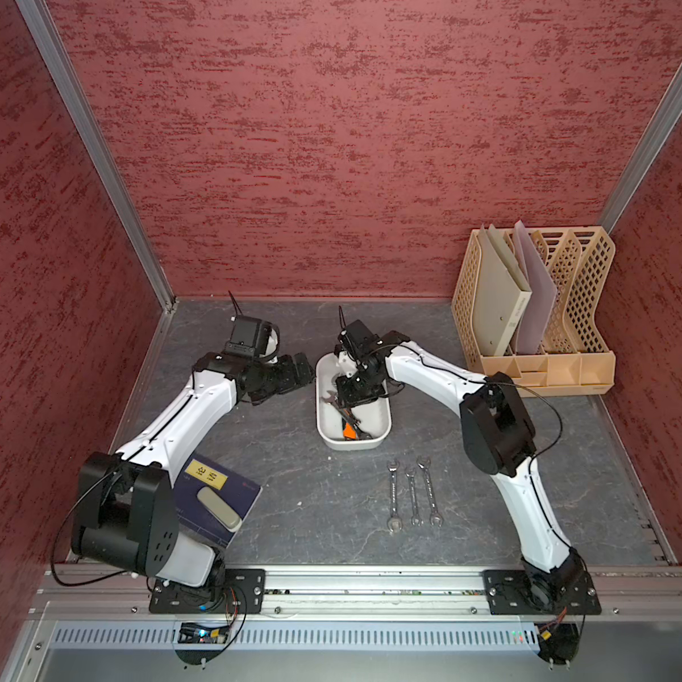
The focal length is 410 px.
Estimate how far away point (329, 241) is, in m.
1.11
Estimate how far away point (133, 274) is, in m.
1.09
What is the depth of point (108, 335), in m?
0.98
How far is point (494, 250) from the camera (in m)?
0.91
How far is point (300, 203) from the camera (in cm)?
101.8
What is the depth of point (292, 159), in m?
0.93
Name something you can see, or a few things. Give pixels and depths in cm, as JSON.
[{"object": "long silver combination wrench", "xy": [394, 524], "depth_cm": 83.1}, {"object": "beige file folder", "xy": [502, 301], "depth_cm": 86.5}, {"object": "purple file folder", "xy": [531, 332], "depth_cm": 100.8}, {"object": "dark blue book", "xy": [236, 492], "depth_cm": 86.6}, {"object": "beige plastic file organizer", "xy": [573, 356], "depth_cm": 99.7}]
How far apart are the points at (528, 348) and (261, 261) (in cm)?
74.9
